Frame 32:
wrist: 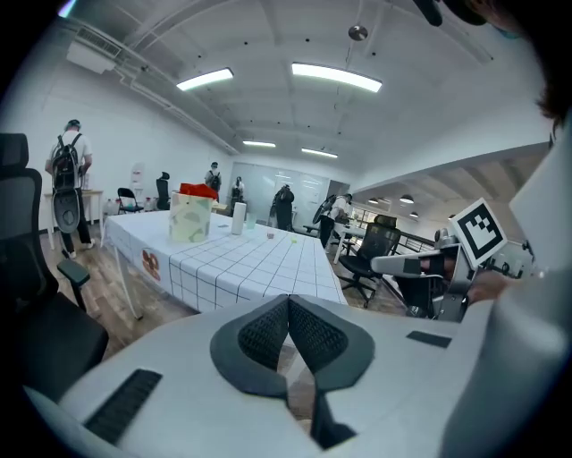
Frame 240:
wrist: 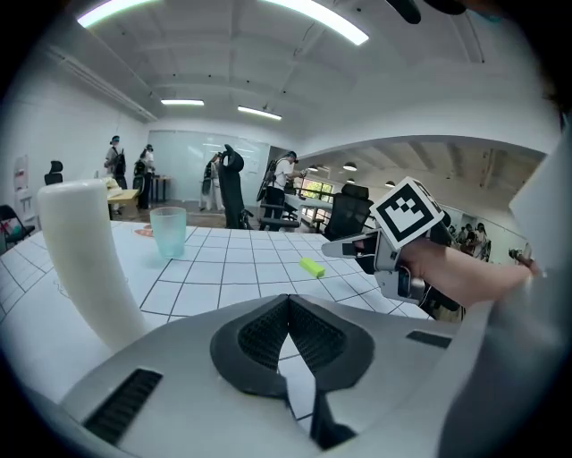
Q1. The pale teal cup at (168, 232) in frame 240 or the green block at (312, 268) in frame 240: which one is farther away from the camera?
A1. green block

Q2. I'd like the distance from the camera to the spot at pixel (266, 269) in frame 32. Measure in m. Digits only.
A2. 0.44

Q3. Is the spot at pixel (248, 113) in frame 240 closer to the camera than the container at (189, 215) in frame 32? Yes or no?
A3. no

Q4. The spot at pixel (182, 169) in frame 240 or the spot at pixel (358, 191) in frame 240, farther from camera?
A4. spot at pixel (182, 169) in frame 240

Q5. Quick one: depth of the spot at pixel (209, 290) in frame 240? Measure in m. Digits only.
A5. 0.19

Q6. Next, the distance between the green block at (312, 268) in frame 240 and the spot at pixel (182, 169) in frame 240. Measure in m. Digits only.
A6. 5.24

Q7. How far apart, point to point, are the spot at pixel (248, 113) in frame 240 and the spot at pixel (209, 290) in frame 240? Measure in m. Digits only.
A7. 5.48

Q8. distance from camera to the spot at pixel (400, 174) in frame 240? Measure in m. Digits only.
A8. 3.19

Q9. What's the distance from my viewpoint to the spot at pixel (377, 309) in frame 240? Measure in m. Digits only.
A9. 0.21

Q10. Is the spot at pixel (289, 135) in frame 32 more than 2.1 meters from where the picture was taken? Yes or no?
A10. yes

